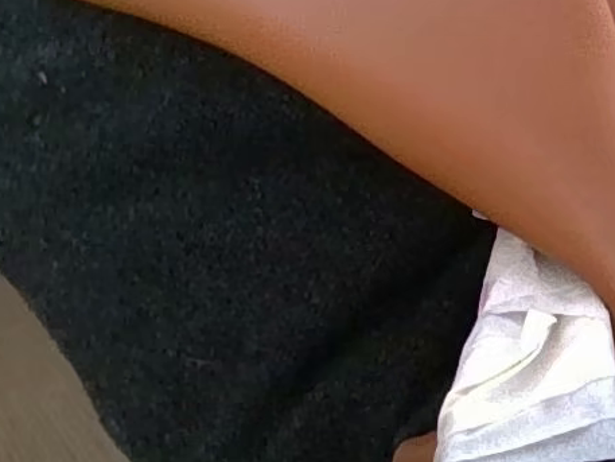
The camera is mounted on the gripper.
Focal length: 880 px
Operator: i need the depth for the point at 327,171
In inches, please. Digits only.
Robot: 5.7
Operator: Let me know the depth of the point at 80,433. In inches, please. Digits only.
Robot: 36.2
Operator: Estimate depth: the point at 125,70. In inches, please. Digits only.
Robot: 6.1
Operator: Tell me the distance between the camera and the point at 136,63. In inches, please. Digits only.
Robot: 6.1
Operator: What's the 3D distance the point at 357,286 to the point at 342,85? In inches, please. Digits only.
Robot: 1.3
